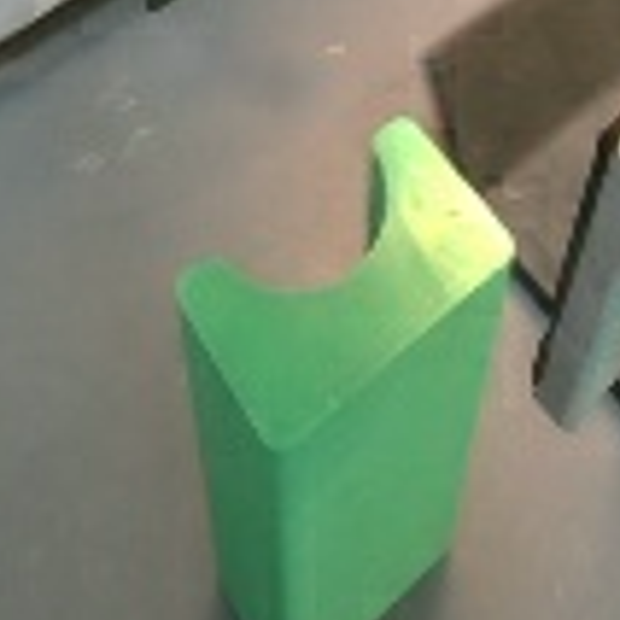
How far back from the lens is the point at (581, 155)?
A) 5.5 in
B) 8.3 in
C) 12.5 in
C)

What's the depth of the point at (581, 453) in this frame?
A) 5.3 in
B) 10.8 in
C) 21.9 in
B)

Give the depth of the point at (541, 459) relative to the camera.
A) 19.5 in
B) 10.7 in
B)

So how far away from us is the point at (248, 470) in this picture?
A) 6.9 in
B) 3.1 in
C) 4.7 in
D) 10.3 in
A)

In this photo, does the point at (119, 441) lie less than 6 in from the point the shot was taken from?
A) No
B) Yes
A)

Q: distance between the point at (119, 441) and the point at (248, 470)?
A) 4.2 in
B) 6.5 in
A)

Report the depth value at the point at (570, 166).
A) 12.4 in
B) 22.2 in
A)

What depth does the camera see the point at (166, 84) at?
A) 13.5 in
B) 8.0 in
A)

